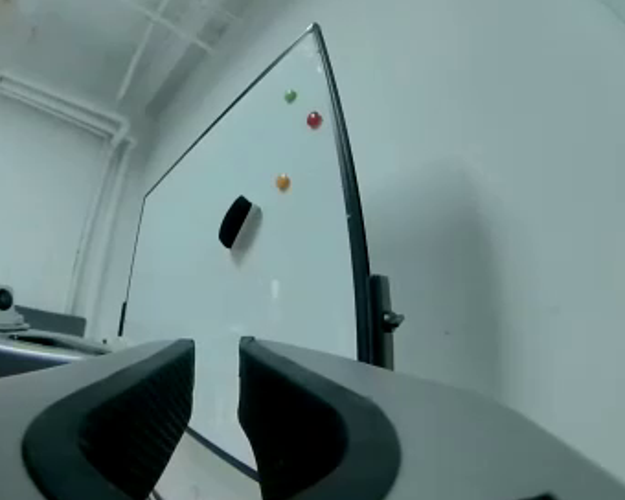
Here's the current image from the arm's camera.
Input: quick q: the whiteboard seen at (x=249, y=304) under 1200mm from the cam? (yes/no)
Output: yes
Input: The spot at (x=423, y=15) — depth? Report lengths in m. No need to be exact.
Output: The depth is 0.77m.
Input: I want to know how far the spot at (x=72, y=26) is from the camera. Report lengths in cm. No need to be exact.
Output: It's roughly 131cm from the lens.
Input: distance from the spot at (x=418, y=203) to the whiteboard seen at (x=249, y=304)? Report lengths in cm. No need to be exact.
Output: 50cm or so.
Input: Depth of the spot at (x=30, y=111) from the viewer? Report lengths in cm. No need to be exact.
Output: Around 138cm.
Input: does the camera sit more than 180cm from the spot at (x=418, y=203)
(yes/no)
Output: no
